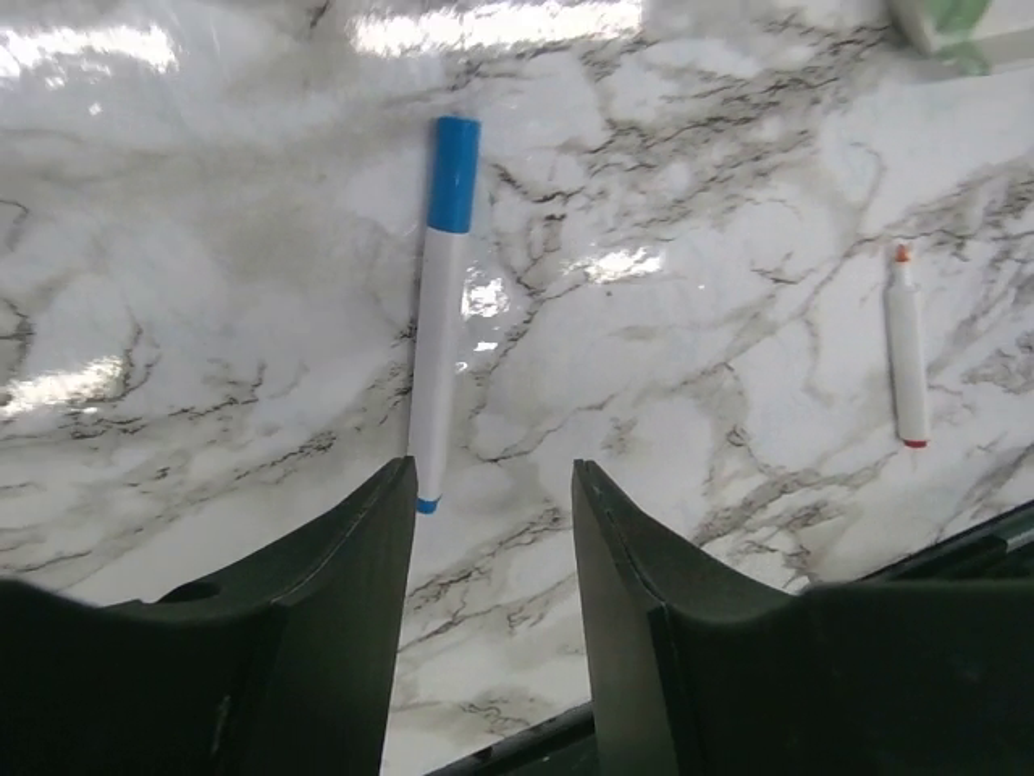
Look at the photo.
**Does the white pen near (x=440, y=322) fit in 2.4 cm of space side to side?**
Yes

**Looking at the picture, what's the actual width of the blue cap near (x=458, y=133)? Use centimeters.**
1.1 cm

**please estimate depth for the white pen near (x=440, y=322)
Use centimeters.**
19.1 cm

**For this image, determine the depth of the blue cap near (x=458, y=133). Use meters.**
0.171 m

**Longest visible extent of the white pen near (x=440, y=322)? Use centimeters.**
12.1 cm

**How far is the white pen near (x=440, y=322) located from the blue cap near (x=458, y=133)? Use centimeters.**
5.4 cm

